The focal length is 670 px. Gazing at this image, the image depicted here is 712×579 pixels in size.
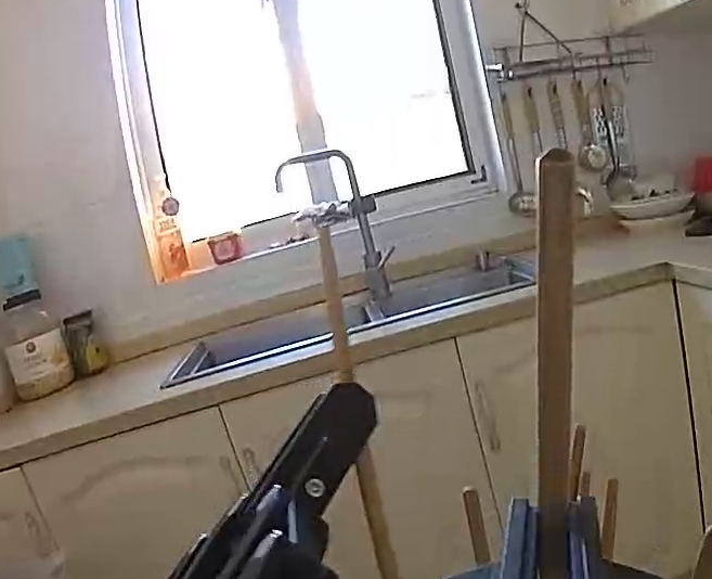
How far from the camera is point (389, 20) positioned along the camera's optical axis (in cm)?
175.9

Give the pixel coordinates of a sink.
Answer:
(361, 316)

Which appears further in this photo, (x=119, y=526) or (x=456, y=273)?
(x=456, y=273)

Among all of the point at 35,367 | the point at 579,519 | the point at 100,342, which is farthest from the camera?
the point at 100,342

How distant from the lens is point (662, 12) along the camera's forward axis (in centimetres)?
142.6

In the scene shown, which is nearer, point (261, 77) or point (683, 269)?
point (683, 269)

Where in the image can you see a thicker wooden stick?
(554, 332)

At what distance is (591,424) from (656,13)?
102.5 centimetres

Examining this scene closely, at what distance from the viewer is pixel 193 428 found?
114.6 cm

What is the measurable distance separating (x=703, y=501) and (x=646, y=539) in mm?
151

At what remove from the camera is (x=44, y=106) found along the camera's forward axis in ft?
5.302

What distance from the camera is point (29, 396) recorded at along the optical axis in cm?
152.2

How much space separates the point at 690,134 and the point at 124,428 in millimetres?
1620

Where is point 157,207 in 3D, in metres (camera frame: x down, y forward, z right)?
(-0.217, 1.711, -0.533)

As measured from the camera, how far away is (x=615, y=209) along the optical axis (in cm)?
163.3

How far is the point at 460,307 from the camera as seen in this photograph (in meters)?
1.206

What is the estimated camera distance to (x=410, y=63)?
177.7 cm

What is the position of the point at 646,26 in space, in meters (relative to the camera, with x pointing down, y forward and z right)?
(-0.721, 1.563, 0.725)

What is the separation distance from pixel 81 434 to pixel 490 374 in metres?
0.764
